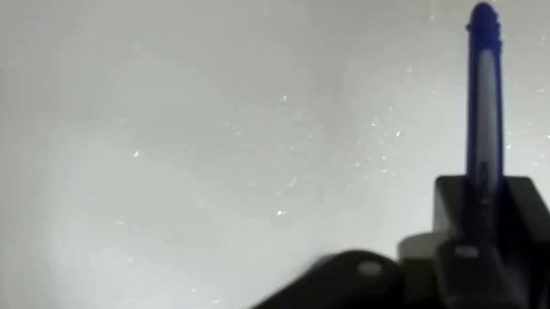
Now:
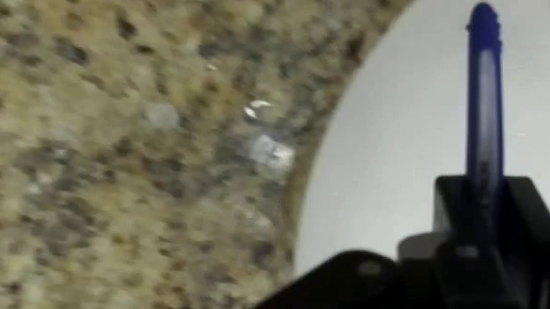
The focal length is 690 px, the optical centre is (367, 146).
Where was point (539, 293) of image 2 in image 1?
on the gripper
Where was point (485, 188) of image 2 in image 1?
on the gripper
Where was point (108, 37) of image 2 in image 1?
out of view
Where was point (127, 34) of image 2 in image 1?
out of view
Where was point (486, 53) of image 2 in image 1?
moved
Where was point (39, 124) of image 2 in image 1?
out of view
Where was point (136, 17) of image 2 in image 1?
out of view
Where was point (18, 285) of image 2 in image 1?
out of view
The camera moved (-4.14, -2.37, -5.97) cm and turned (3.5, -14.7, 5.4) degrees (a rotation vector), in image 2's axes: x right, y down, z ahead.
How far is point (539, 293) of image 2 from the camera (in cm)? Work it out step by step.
Match in image 1: it moves with the camera, so can't triangulate
Depth ≈ 13.6 cm
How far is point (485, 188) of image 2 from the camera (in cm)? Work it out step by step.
Match in image 1: it moves with the camera, so can't triangulate
Depth ≈ 16.1 cm
